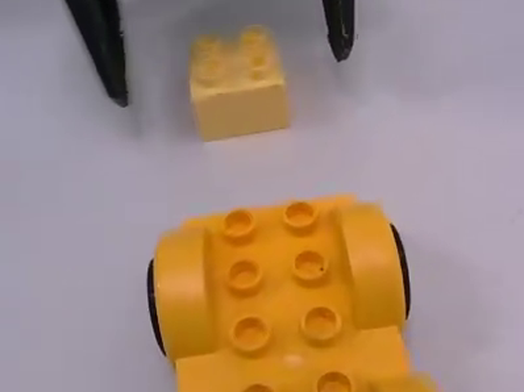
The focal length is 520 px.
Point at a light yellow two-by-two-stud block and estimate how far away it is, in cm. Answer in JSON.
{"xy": [236, 80], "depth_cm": 17.5}
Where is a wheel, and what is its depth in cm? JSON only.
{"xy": [152, 288], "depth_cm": 12.9}
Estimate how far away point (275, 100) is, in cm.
17.9
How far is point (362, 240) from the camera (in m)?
0.119
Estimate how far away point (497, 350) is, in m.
0.135
